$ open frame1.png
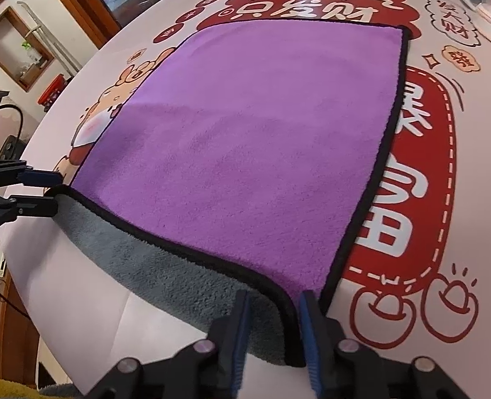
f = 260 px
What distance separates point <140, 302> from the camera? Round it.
about 0.16 meters
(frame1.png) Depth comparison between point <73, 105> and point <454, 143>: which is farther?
point <73, 105>
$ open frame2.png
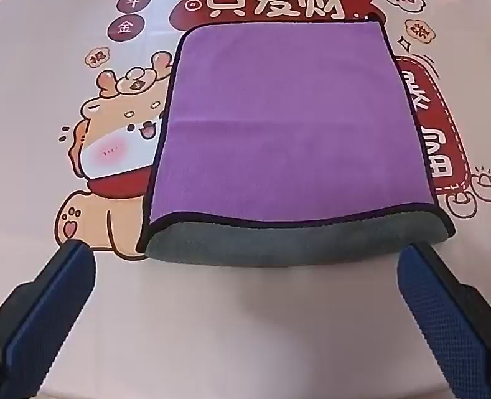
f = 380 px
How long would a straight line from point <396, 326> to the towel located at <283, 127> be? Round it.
about 0.23 meters
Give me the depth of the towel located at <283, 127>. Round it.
about 0.40 meters
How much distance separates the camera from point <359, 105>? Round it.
about 0.42 meters
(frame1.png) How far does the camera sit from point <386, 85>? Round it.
about 0.17 meters
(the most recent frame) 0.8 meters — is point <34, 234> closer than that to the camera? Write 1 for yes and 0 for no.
1
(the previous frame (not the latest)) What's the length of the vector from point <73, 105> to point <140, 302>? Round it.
about 0.41 meters
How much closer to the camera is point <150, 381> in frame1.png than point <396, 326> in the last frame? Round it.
0.25 meters
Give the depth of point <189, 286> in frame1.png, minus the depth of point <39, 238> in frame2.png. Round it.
-0.20 meters
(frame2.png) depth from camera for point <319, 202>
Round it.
about 0.36 meters
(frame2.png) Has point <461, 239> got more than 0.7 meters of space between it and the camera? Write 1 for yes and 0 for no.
0
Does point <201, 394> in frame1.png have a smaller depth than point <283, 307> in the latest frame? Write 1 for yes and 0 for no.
1
